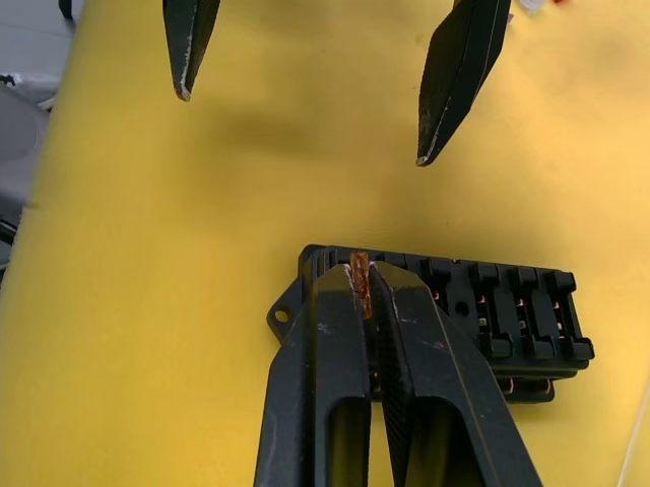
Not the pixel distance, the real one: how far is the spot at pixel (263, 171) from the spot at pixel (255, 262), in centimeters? Approximately 3.5 cm.
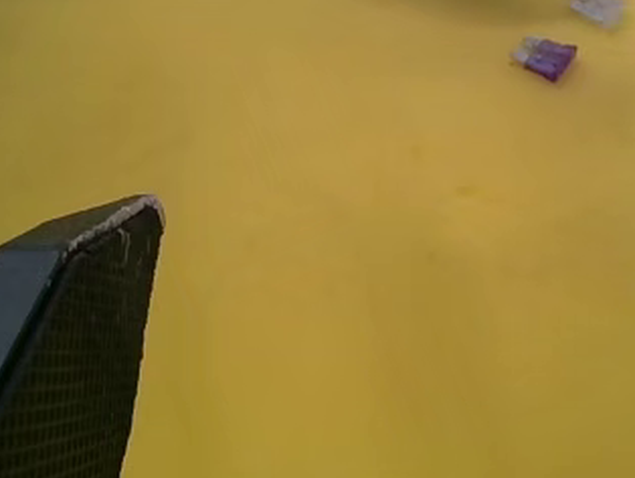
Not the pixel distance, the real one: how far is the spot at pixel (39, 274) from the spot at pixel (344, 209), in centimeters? Approximately 14.9 cm.
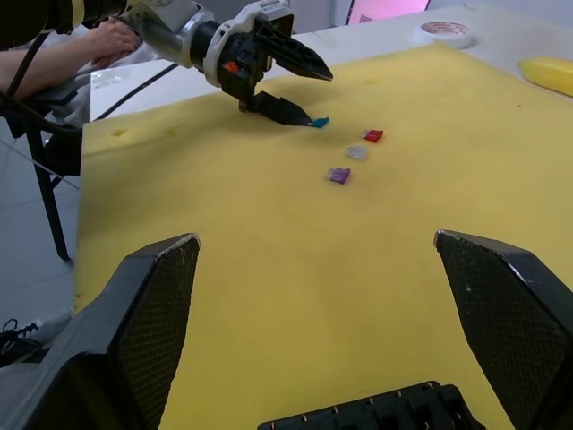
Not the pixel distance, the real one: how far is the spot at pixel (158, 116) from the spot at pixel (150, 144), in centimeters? Approximately 5.9 cm.
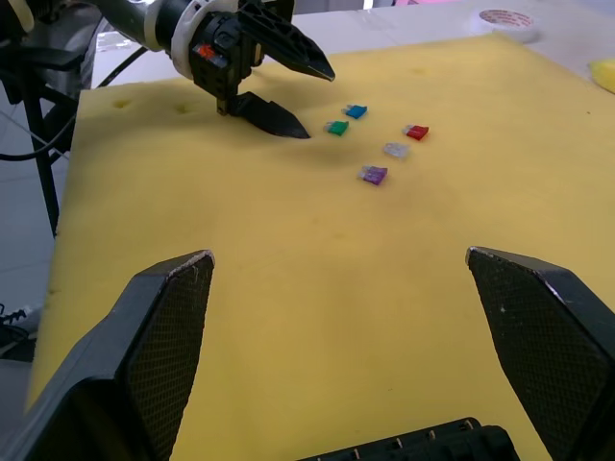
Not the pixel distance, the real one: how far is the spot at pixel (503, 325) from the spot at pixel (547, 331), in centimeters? Approximately 1.8 cm.
